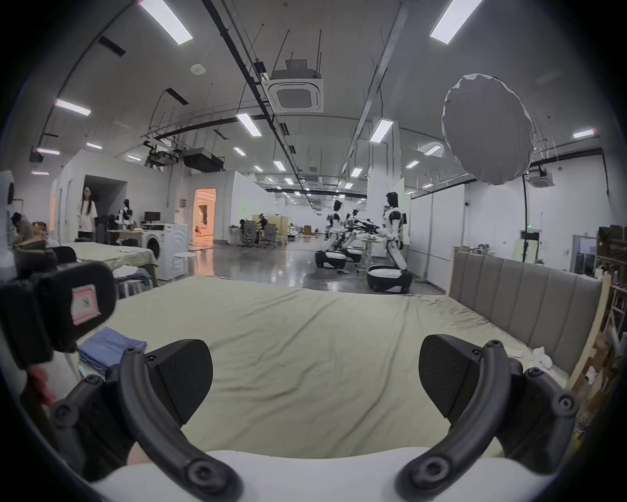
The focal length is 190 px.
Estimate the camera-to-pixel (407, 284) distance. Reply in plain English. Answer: That's 2.61 metres.
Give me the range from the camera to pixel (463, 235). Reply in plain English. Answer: Depth: 2.25 metres.
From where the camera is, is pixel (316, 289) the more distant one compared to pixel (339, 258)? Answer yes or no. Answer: no
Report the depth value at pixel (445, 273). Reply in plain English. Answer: About 2.64 metres from the camera.
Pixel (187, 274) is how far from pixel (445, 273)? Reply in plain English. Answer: I get 4.50 metres.
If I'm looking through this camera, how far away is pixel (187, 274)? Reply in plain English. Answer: Approximately 2.81 metres.
